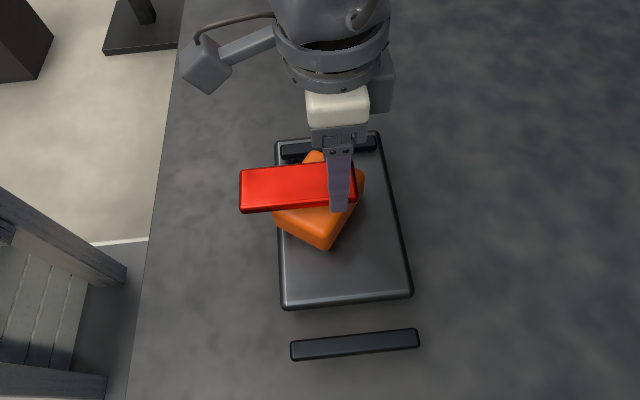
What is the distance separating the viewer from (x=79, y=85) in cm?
184.3

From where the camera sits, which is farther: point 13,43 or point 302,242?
point 13,43

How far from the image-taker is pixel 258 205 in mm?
356

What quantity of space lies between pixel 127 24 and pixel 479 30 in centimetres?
205.0

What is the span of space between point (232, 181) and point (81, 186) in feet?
4.541

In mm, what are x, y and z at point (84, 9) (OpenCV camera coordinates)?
(-1400, -1132, 2166)

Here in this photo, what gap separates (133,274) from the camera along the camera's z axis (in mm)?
1097

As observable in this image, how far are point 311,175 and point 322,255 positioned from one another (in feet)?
0.286

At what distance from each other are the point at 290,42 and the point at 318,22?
0.98 inches

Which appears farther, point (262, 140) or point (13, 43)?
point (13, 43)

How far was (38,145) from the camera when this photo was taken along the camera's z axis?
1660mm

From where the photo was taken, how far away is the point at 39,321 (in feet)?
2.923

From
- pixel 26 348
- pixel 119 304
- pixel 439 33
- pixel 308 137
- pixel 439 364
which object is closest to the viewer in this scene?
pixel 439 364

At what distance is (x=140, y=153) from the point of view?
5.273 feet

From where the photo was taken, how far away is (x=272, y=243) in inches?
16.97

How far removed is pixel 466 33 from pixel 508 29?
0.069 metres

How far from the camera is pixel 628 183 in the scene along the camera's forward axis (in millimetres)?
446

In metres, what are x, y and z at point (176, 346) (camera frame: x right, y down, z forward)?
(-0.149, 0.153, 0.380)

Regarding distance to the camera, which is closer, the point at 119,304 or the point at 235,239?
the point at 235,239

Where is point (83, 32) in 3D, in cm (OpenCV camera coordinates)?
(-133.5, -94.6, 205.6)

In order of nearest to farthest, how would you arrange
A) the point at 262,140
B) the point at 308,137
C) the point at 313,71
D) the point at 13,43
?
the point at 313,71 → the point at 308,137 → the point at 262,140 → the point at 13,43

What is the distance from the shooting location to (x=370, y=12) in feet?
0.562

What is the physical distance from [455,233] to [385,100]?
0.759ft
